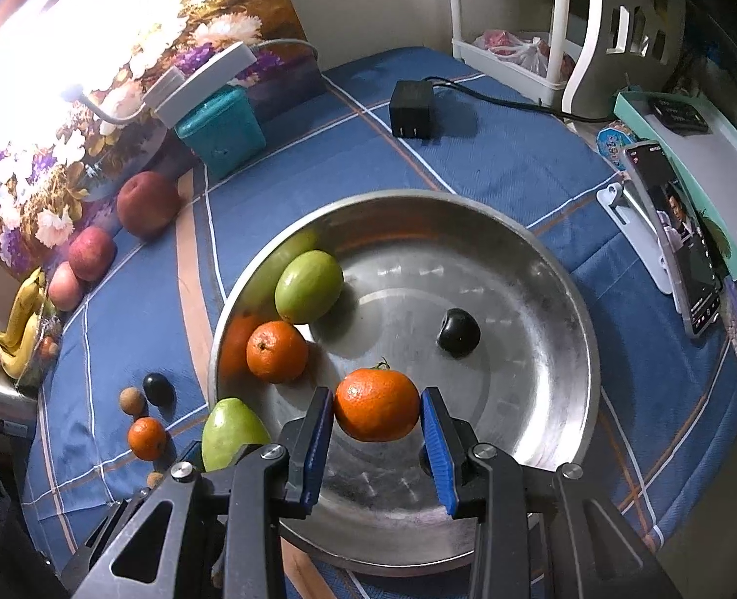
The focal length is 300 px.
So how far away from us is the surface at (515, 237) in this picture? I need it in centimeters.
Maybe 16.7 cm.

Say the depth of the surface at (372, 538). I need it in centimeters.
12.9 cm, roughly.

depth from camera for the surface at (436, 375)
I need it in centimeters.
It's 17.6 cm away.

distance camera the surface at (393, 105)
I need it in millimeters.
230 mm.

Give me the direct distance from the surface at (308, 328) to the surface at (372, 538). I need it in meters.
0.141 m or so.

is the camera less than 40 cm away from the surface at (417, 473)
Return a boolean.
True

